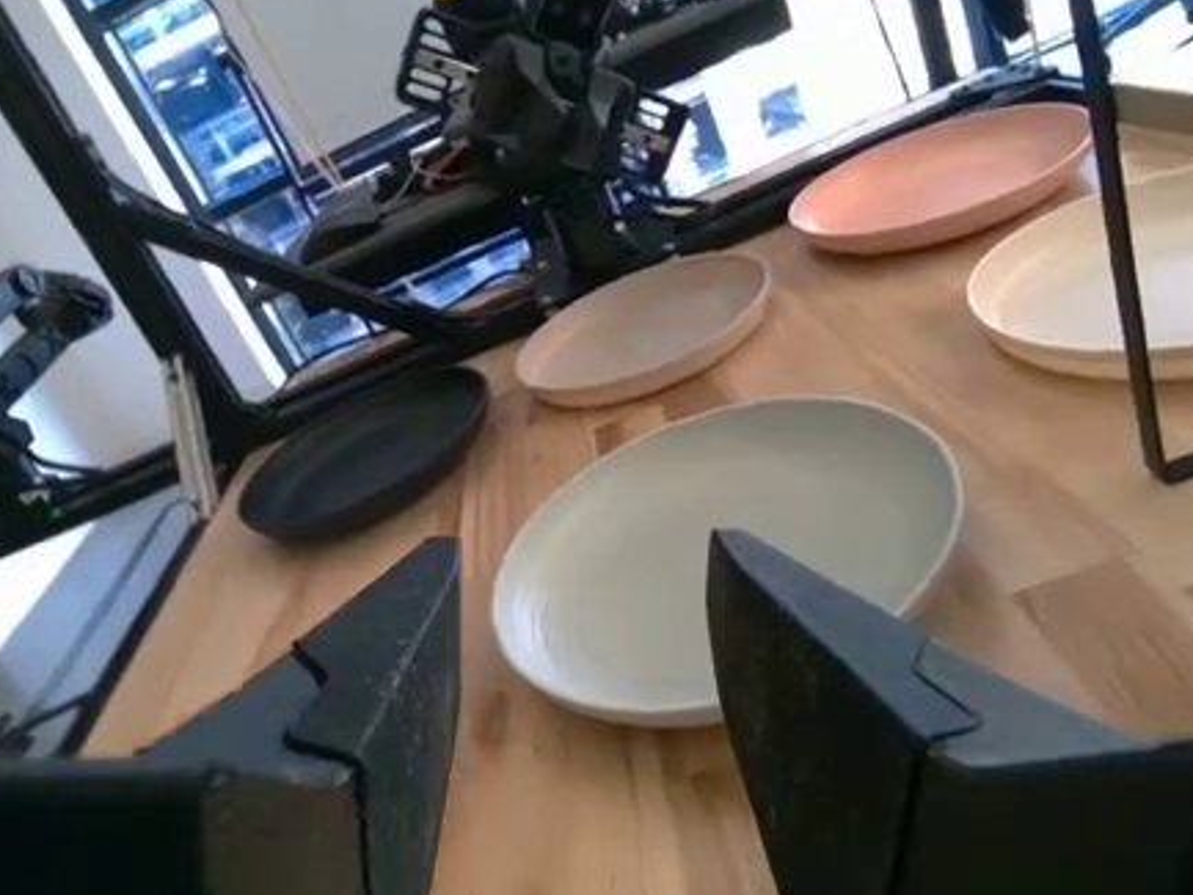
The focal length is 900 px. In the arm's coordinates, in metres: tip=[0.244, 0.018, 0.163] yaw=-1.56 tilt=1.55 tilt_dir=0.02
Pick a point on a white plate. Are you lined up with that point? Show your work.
White plate: at (819, 472)
Going straight down, the gripper lands: below the image
Offset right in the image ~ 0.076 m
Offset up in the image ~ 0.284 m
Image right, in the arm's axes = (cos(yaw), sin(yaw)) = (cos(-1.56), sin(-1.56)) = (0.011, -1.000)
Image up, in the arm's axes = (-sin(yaw), cos(yaw)) = (1.000, 0.011)
Move = offset right * image right + offset up * image up = 0.076 * (0.011, -1.000) + 0.284 * (1.000, 0.011) = (0.285, -0.073) m
New position = tip + move = (0.244, 0.018) + (0.285, -0.073) = (0.529, -0.055) m
Length of the move = sqrt(0.285**2 + (-0.073)**2) = 0.294 m
Lined up (within 0.02 m)? 0.294 >= 0.02, so no
